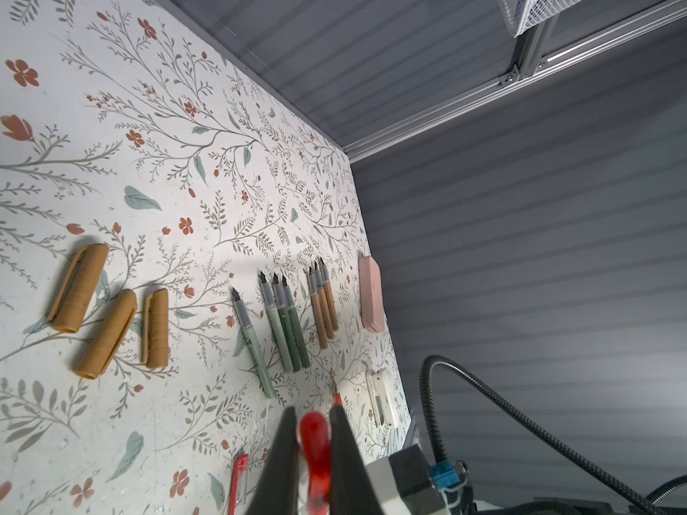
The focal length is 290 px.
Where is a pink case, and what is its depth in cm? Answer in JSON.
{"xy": [369, 269], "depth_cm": 67.3}
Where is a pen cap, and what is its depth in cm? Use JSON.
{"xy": [71, 301], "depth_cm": 17.8}
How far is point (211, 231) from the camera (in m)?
0.305
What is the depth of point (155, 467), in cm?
20.6
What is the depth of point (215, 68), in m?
0.374
